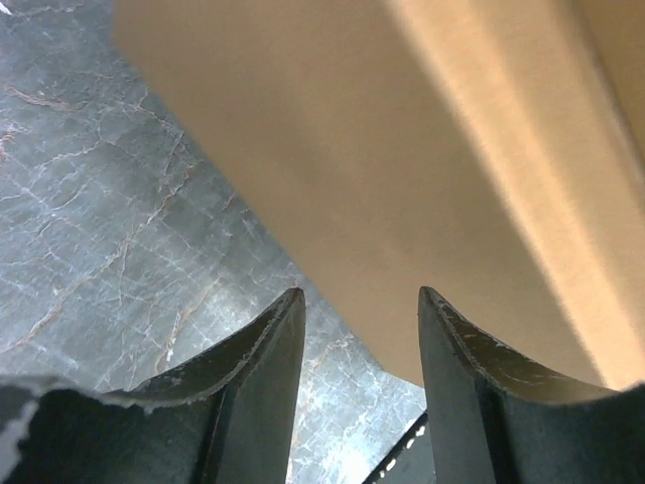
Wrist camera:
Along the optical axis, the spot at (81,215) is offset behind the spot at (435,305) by 100 millimetres.
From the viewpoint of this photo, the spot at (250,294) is 260 millimetres away.
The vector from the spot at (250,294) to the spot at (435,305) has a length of 158 millimetres.
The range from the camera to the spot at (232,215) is 257 millimetres.
